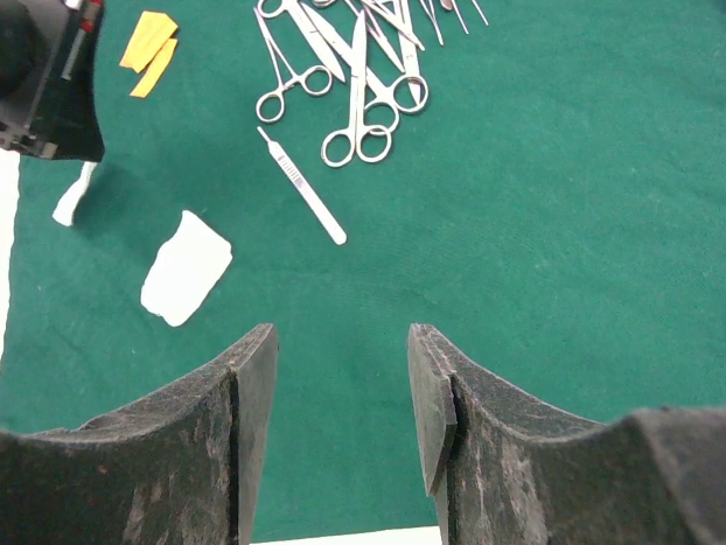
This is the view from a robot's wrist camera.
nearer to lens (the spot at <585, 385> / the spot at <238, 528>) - the spot at <238, 528>
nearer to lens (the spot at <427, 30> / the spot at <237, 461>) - the spot at <237, 461>
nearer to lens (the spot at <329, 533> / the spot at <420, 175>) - the spot at <329, 533>
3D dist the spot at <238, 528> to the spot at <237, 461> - 15 mm
